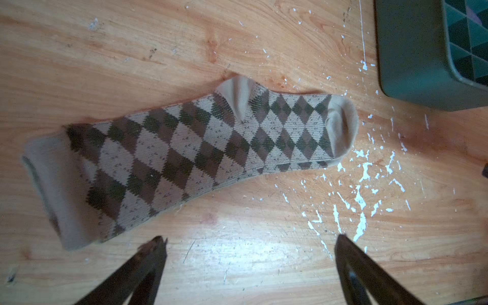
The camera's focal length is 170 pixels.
Is the sock near column 110, row 172 closest to the left or right edge of the photo? Answer: left
Rotating the image by a half turn, which half holds the green divided tray near column 432, row 34, left or right? Answer: left
Measuring x from the photo's centre, increasing to the left, is the green divided tray near column 432, row 34's horizontal error negative or positive? Answer: negative
